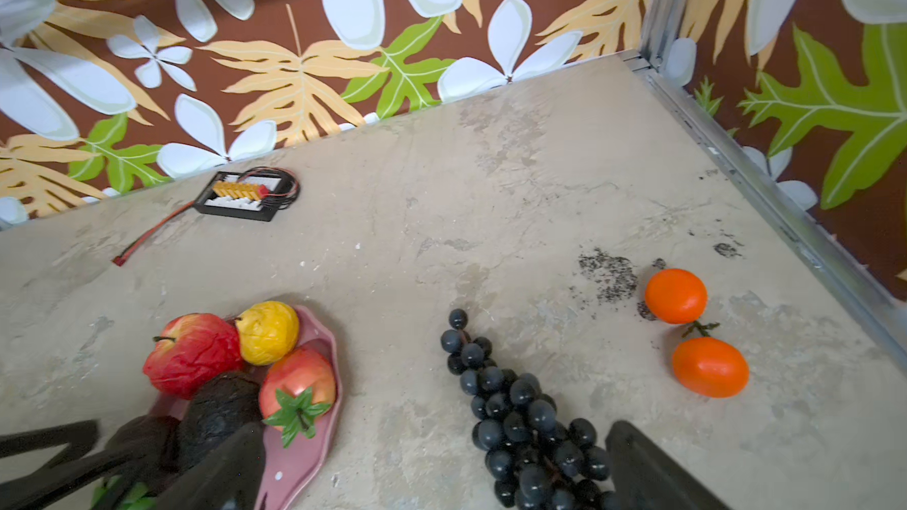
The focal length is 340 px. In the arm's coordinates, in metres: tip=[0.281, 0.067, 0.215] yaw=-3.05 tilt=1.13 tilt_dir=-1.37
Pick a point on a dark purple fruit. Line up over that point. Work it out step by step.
Dark purple fruit: at (581, 429)
Spot straight below the gripper: (494, 501)
Error right in the picture ≈ 0.063 m
Error up in the picture ≈ 0.034 m
Picture right, in the arm's axes = (cos(yaw), sin(yaw)) = (cos(-3.05), sin(-3.05)) = (-0.996, -0.091)
Picture up, in the arm's axes = (-sin(yaw), cos(yaw)) = (0.091, -0.996)
Move = error right · picture right + error up · picture up = 0.063 · (-0.996, -0.091) + 0.034 · (0.091, -0.996) = (-0.060, -0.040) m
Goal = tip + move = (0.281, 0.067) + (-0.060, -0.040) = (0.221, 0.027) m
Length of the move = √((-0.060)² + (-0.040)²) = 0.072 m
Lined up before moving (within 0.02 m)? 0.072 ≥ 0.02, so no
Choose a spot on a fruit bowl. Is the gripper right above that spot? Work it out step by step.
Fruit bowl: at (292, 464)
Spot straight below the gripper: (494, 501)
Error right in the picture ≈ -0.164 m
Error up in the picture ≈ 0.023 m
Picture right, in the arm's axes = (cos(yaw), sin(yaw)) = (cos(-3.05), sin(-3.05)) = (-0.996, -0.091)
Picture up, in the arm's axes = (-sin(yaw), cos(yaw)) = (0.091, -0.996)
Move = error right · picture right + error up · picture up = -0.164 · (-0.996, -0.091) + 0.023 · (0.091, -0.996) = (0.165, -0.008) m
Goal = tip + move = (0.281, 0.067) + (0.165, -0.008) = (0.446, 0.059) m
Length of the move = √(0.165² + (-0.008)²) = 0.165 m
Lined up (within 0.02 m)? 0.165 ≥ 0.02, so no
